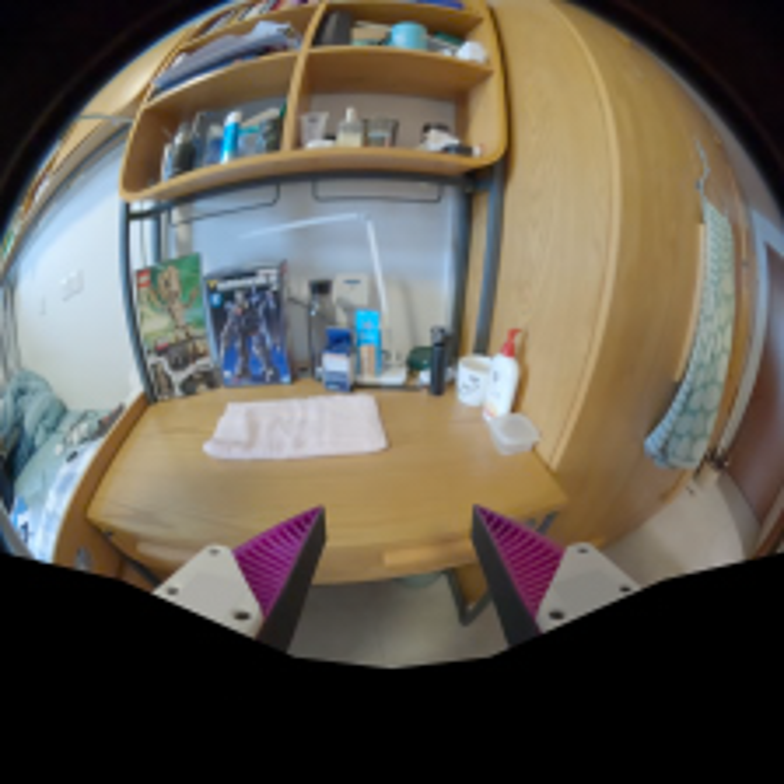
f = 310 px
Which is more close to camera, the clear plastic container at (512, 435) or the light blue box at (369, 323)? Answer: clear plastic container
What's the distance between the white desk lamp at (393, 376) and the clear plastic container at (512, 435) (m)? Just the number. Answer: 0.344
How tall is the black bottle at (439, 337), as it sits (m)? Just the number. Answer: 0.158
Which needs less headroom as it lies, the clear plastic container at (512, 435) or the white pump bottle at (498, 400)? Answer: clear plastic container
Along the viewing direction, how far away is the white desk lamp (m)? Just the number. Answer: 0.771
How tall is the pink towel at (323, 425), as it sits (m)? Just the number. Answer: 0.017
